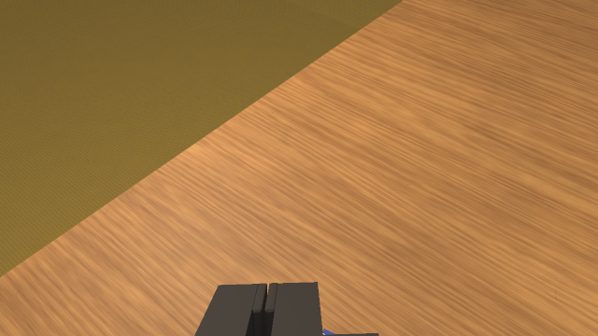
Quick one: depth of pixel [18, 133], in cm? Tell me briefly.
The distance between the lens and pixel [18, 133] is 179.5 cm.
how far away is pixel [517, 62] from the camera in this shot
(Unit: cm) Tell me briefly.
Pixel [517, 62] lies at roughly 55.1 cm from the camera.
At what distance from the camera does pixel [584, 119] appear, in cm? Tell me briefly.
The z-distance from the camera to pixel [584, 119] is 48.0 cm.
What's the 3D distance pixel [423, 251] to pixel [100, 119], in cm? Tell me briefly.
Pixel [423, 251] and pixel [100, 119] sit about 167.9 cm from each other.
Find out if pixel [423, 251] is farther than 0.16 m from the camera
Yes.
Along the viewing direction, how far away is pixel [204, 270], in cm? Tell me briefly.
From the viewpoint of this photo, pixel [204, 270] is 37.2 cm away.
